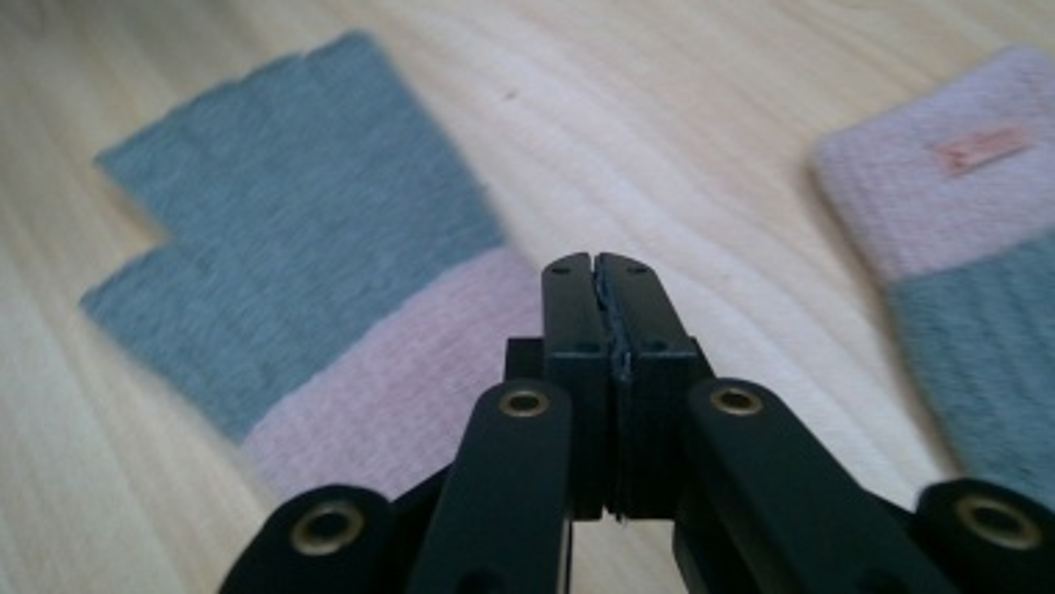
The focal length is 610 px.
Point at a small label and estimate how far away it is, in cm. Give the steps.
Position in the image: (995, 142)
Edge pixels: (941, 163), (1021, 131)
Size in the image = √((1021 − 941)² + (163 − 131)²) = 86 px
Physical size ≈ 2.4 cm
Depth = focal length × physical size ÷ size in the image = 610 × 2.4 ÷ 86 = 17.0 cm
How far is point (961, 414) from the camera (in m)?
0.15
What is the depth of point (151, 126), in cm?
18.5
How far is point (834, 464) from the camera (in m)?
0.06
